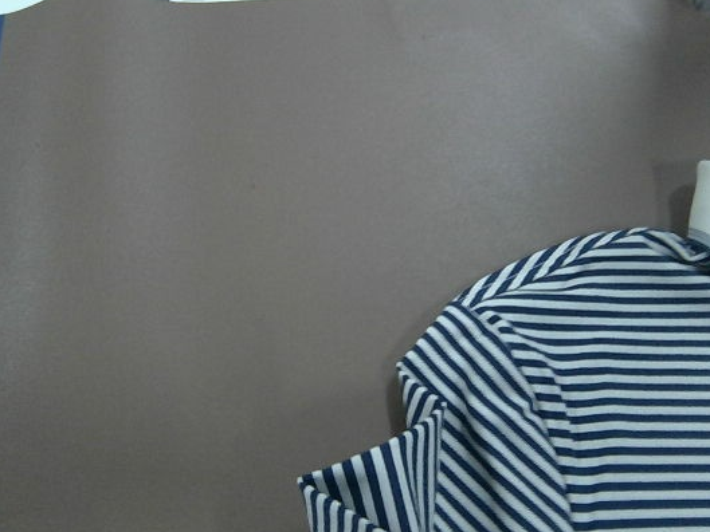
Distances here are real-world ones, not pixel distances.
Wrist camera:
distance the spot at pixel [175, 429] to the spot at pixel [11, 276] - 3.7 in
less depth (the spot at pixel [533, 283] vs the spot at pixel [361, 56]) - the spot at pixel [533, 283]
camera range to the spot at pixel [302, 239] - 10.6 in
the spot at pixel [11, 276] distance to camera - 10.0 in
range to the spot at pixel [520, 404] - 9.3 in
